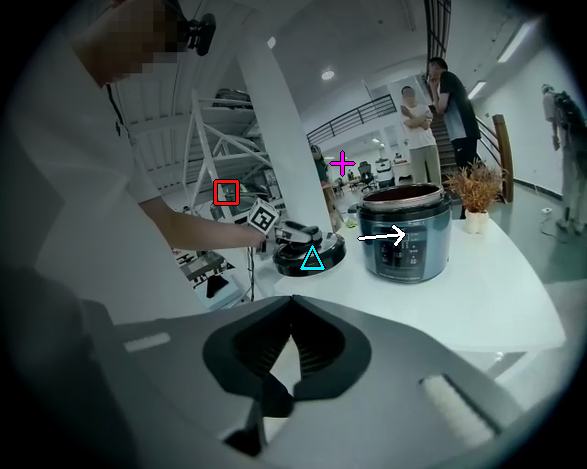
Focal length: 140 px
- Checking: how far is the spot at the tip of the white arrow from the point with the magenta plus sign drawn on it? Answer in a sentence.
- In the real scene, the spot at the tip of the white arrow and the point with the magenta plus sign drawn on it are separated by 735.8 centimeters, point to point.
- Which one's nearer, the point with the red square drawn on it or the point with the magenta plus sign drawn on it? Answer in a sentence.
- From the camera's viewpoint, the closer of the point with the red square drawn on it and the point with the magenta plus sign drawn on it is the point with the red square drawn on it.
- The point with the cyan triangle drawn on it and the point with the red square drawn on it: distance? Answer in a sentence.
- The point with the red square drawn on it lies at a distance from the point with the cyan triangle drawn on it of about 86.3 centimeters.
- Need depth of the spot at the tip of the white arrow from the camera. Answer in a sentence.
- The spot at the tip of the white arrow appears at a camera distance of 23.0 centimeters.
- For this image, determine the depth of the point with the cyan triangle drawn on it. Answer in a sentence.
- From where the picture was taken, the point with the cyan triangle drawn on it is about 35.8 centimeters away.
